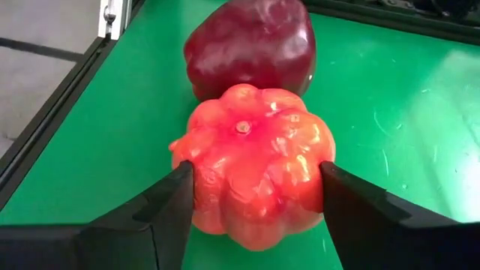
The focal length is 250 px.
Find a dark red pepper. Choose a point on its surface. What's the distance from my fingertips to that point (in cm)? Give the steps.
Where the fingertips would meet: pixel (262, 175), depth ≈ 10.9 cm
Dark red pepper: pixel (250, 45), depth ≈ 13.3 cm
Forward = object depth − fingertip depth = 13.3 − 10.9 = 2.4 cm
Right of the fingertips ≈ -0.4 cm
Down from the fingertips ≈ -6.7 cm
Straight-line distance = √(forward² + right² + down²) = √(2.4² + (-0.4)² + (-6.7)²) = 7.1 cm
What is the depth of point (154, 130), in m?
0.170
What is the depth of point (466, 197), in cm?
17.0
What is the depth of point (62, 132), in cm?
16.0
